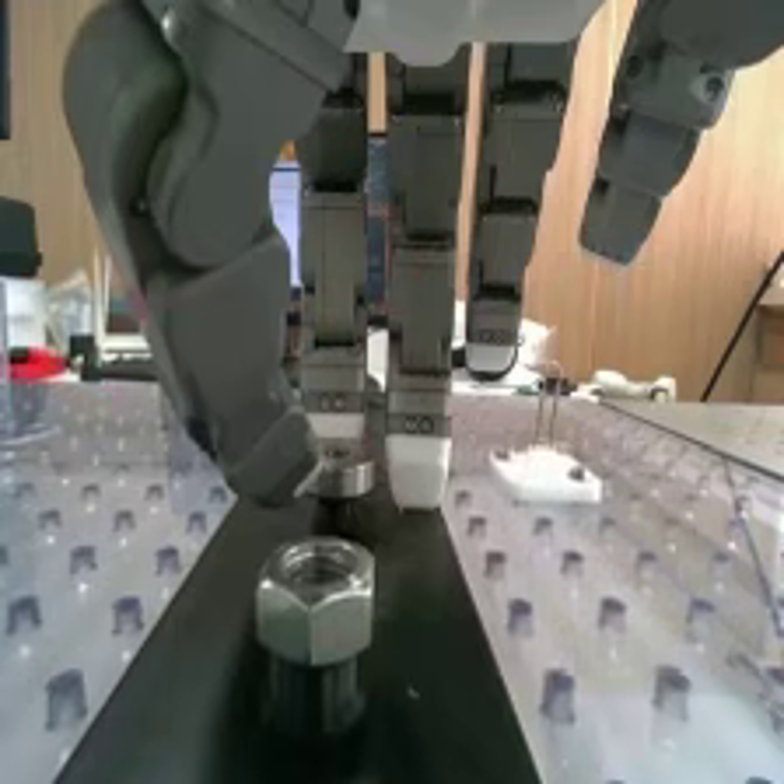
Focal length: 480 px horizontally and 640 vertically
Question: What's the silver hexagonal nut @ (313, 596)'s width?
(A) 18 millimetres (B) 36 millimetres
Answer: A

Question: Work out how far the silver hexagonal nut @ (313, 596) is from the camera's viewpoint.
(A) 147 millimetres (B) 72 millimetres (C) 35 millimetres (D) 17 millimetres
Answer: B

